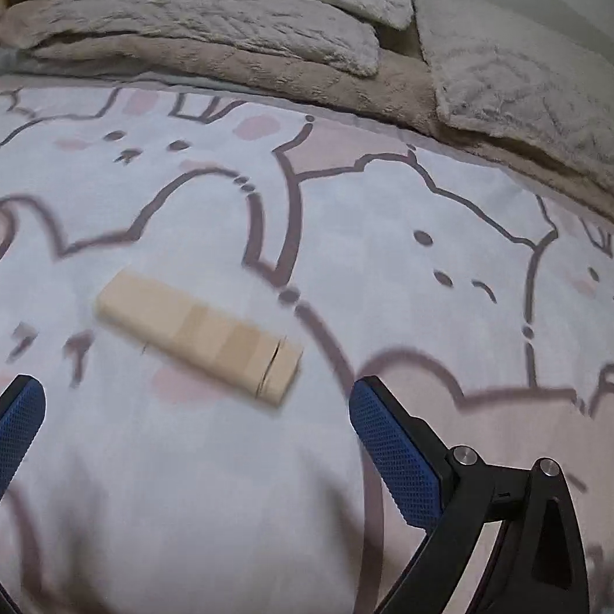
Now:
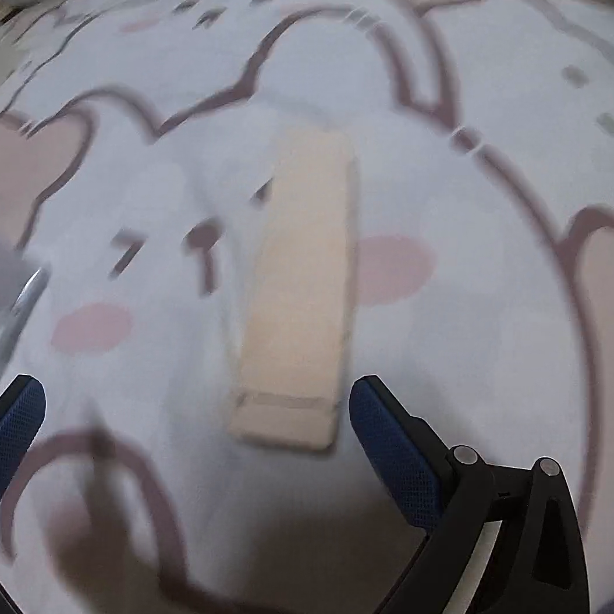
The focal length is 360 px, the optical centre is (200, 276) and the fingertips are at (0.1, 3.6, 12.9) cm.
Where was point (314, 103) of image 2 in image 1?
[181, 255]
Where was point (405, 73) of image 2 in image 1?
[261, 236]
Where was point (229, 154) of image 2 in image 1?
[109, 284]
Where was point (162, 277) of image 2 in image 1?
[45, 367]
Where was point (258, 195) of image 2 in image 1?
[122, 321]
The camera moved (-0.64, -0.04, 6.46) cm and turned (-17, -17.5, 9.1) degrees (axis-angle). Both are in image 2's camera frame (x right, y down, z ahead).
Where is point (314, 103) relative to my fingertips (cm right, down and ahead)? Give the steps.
Same point in image 1: (181, 255)
Lens distortion: too large to triangulate
Depth by eye: about 16.2 cm
Right of the camera: about 5.8 cm
Down from the camera: about -8.8 cm
From the fingertips = (right, down, depth) - fingertips = (5.8, -8.8, 16.2) - (0.1, 3.6, 12.9) = (5.7, -12.4, 3.3) cm
Between the fingers? no
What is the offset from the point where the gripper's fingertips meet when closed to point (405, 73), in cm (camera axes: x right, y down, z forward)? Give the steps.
Same point in image 1: (261, 236)
Lens distortion: too large to triangulate
Depth by eye: about 14.8 cm
Right of the camera: about 11.1 cm
Down from the camera: about -11.0 cm
From the fingertips = (right, down, depth) - fingertips = (11.1, -11.0, 14.8) - (0.1, 3.6, 12.9) = (11.0, -14.6, 1.9) cm
Between the fingers? no
